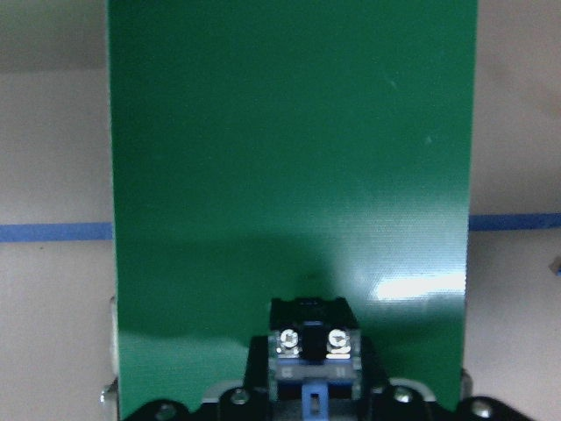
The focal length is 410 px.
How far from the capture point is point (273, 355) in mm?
126

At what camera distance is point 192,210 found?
164 mm

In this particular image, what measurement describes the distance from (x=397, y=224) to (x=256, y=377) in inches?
3.38

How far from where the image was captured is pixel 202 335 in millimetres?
170

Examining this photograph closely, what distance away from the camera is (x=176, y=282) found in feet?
0.547

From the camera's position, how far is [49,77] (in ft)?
0.727

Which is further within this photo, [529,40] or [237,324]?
[529,40]

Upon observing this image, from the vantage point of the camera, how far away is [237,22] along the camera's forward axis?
15.9cm

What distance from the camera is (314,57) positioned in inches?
6.41

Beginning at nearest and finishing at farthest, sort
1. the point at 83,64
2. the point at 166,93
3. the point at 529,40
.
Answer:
the point at 166,93, the point at 83,64, the point at 529,40

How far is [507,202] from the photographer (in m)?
0.253

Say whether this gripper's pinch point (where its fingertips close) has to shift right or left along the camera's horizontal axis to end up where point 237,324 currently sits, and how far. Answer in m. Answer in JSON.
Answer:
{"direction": "left", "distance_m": 0.031}

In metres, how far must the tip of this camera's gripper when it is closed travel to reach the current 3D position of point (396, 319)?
0.042

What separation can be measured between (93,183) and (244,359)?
0.435 ft

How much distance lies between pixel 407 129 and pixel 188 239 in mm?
101

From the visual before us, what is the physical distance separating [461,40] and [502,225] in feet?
0.442

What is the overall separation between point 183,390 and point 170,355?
0.017 m

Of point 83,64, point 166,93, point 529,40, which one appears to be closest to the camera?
point 166,93

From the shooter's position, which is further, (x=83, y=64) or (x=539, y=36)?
(x=539, y=36)

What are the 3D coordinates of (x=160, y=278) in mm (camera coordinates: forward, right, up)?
(166, -50, -28)

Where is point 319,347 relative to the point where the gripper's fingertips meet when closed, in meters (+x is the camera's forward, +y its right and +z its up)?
(-0.034, -0.001, 0.015)

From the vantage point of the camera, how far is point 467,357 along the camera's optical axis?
260 millimetres

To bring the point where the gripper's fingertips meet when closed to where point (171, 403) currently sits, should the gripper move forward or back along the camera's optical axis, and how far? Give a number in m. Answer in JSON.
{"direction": "back", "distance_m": 0.053}

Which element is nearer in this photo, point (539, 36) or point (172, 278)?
point (172, 278)

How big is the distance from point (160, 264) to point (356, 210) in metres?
0.084

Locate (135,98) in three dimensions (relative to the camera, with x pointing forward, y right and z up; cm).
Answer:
(15.8, -5.8, 4.3)

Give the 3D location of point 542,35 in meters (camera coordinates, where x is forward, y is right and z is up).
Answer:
(0.246, 0.158, 0.107)
